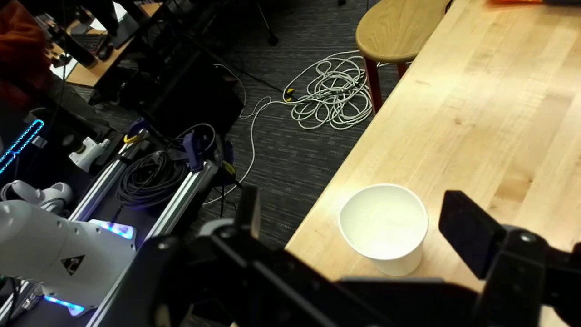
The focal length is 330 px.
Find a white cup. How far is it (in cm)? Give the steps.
Position in the image: (384, 214)
Opposite edges: (364, 255), (414, 194)
Span in the image = √((414 − 364)² + (255 − 194)²) = 79 px
Actual span ≈ 7.7 cm
Depth = focal length × actual span / span in the image = 330 × 7.7 / 79 = 32.2 cm
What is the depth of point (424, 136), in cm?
45.0
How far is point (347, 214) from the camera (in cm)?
33.7
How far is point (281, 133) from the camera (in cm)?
207.8
